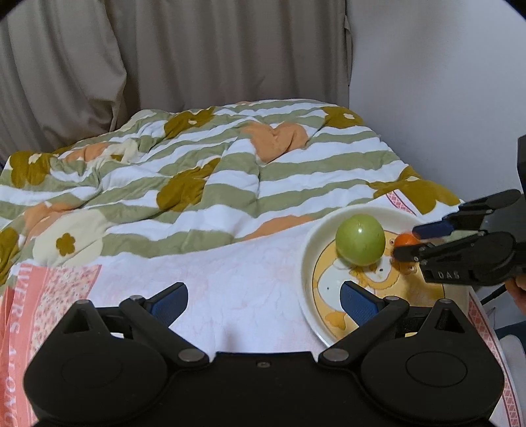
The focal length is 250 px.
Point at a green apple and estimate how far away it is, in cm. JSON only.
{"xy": [360, 239], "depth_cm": 23.7}
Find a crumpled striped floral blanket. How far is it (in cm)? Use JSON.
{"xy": [197, 171], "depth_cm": 70.3}
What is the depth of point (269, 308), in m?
0.242
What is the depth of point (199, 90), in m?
1.102
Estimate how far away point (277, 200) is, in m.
0.629
